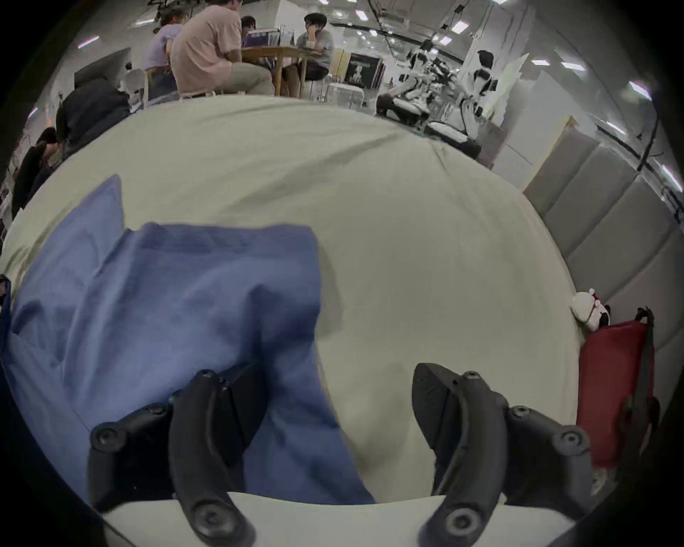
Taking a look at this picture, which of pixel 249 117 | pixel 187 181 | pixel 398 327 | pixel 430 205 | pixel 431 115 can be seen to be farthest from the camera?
pixel 431 115

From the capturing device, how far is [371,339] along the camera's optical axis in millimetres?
117

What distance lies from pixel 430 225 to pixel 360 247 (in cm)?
9.4

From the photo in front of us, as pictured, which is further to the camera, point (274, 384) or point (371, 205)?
point (371, 205)

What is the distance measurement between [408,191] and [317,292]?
0.180 m

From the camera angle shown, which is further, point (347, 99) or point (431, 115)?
point (347, 99)

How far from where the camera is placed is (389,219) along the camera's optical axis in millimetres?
184

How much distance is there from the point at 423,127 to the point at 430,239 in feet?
10.770

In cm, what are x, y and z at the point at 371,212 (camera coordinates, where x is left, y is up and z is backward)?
(-2.8, 5.7, -18.4)

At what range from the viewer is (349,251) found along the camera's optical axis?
0.151 meters

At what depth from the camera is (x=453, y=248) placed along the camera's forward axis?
0.608 ft

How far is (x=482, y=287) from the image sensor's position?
16.4 cm

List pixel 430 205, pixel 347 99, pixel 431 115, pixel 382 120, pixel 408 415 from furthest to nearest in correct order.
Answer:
pixel 347 99
pixel 431 115
pixel 382 120
pixel 430 205
pixel 408 415

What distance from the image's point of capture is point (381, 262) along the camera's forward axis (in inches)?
5.98

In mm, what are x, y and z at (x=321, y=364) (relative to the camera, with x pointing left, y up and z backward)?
(11, -50, -105)

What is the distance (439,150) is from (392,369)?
51.3 centimetres

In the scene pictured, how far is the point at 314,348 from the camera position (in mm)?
110

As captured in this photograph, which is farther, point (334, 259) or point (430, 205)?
point (430, 205)

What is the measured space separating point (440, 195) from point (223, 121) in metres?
0.409

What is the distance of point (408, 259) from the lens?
160mm

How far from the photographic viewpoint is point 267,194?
0.554 ft

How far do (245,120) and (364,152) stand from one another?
243 mm

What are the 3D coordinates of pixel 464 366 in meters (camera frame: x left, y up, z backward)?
(-0.086, -0.065, -0.117)
